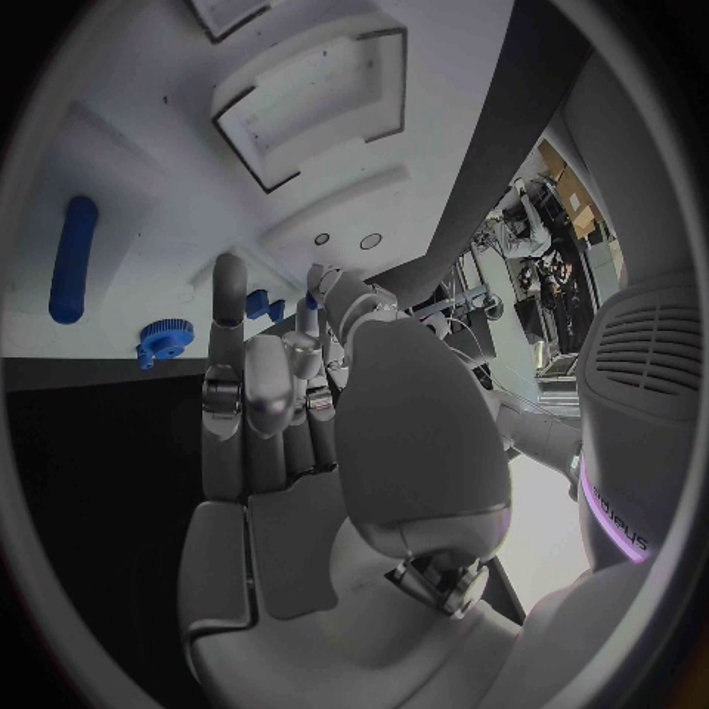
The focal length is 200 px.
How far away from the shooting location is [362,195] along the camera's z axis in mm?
116

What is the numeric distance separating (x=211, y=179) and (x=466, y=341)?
1.66 meters

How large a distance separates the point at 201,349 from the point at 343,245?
0.800 ft

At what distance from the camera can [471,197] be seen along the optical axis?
0.16m

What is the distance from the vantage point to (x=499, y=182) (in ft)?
0.47

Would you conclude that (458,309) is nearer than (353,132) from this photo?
No

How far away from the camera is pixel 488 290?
121.7 centimetres

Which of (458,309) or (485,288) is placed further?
(458,309)

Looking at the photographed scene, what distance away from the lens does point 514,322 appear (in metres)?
2.58

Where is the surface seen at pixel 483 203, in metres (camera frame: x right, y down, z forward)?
(0.157, -0.142, 0.176)

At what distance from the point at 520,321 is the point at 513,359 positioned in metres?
0.53

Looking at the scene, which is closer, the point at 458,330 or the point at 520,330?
the point at 458,330

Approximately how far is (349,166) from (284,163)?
4.7cm

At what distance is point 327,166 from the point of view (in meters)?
0.09

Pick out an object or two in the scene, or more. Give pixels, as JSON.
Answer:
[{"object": "board", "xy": [133, 164]}, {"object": "gear", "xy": [158, 340]}, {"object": "blue cylinder", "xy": [71, 259]}]

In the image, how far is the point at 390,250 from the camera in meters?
0.21

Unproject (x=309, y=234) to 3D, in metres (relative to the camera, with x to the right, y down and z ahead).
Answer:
(-0.030, -0.070, 0.133)

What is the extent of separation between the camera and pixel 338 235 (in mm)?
149
